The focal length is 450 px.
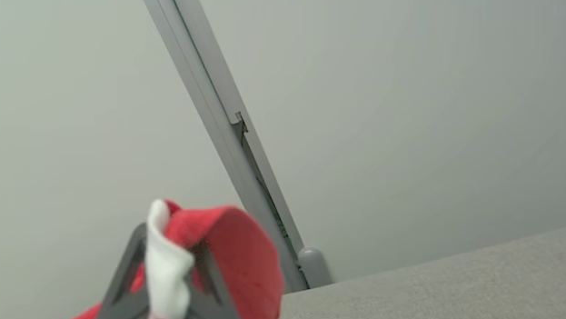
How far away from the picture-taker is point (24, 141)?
2.254 feet

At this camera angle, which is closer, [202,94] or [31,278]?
[202,94]

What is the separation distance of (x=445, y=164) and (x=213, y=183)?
1.081ft

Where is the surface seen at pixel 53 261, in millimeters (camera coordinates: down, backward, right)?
(195, -783, -443)

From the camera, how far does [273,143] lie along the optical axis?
683mm

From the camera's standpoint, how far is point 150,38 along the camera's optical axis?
2.060 ft

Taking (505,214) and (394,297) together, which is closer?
(394,297)

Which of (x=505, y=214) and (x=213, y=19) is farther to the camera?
(x=505, y=214)

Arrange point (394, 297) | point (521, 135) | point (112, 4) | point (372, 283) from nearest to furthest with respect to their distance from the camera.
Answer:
point (394, 297) < point (372, 283) < point (112, 4) < point (521, 135)

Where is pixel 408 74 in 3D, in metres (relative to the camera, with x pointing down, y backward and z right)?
(-0.107, -0.640, 0.155)

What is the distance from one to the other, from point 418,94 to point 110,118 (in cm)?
43.9

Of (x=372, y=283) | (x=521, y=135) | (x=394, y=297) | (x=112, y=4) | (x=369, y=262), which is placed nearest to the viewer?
(x=394, y=297)

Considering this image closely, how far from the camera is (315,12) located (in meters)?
0.614

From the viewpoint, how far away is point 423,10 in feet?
2.003

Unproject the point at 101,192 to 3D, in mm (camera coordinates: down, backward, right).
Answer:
(52, -720, -308)

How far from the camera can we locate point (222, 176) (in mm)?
706

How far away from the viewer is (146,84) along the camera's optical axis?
0.651m

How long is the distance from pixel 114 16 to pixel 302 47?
26.2cm

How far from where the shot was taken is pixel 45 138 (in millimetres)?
685

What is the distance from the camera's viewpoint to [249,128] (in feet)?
2.217

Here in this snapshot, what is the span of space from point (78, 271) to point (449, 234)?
0.645 meters

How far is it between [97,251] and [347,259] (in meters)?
0.443

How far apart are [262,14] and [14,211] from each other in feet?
1.831
